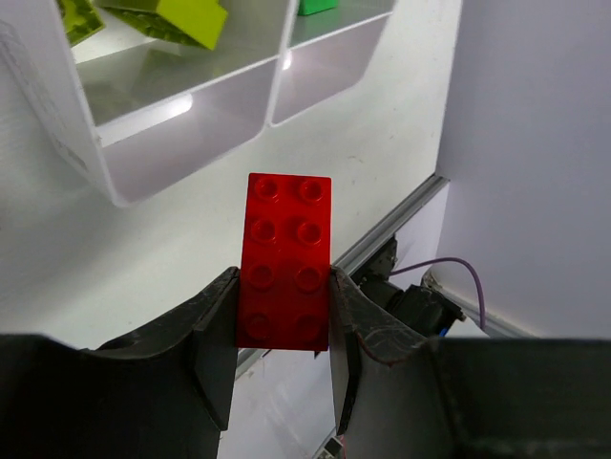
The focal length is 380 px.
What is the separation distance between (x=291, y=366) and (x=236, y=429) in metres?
0.110

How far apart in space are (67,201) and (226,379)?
17.3cm

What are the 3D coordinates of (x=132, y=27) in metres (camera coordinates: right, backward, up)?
(-0.091, -0.203, 0.113)

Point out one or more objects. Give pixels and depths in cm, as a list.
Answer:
- red lego [286,258]: 13.9 cm

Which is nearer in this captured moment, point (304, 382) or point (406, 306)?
point (406, 306)

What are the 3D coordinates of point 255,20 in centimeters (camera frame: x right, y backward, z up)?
(-2.0, -17.6, 10.0)

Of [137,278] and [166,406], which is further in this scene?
[137,278]

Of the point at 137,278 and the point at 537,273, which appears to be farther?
the point at 537,273

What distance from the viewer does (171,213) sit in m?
0.282

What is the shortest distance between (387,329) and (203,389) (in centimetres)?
4.3

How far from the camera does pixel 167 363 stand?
0.205 feet

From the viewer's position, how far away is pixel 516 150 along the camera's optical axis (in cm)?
58.9

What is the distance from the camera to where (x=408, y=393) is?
0.157ft

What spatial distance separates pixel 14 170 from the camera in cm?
19.6

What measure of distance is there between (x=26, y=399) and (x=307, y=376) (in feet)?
1.981

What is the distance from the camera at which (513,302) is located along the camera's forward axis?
29.80 inches

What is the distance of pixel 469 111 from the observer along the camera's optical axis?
0.604 meters

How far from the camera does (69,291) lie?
0.808 feet
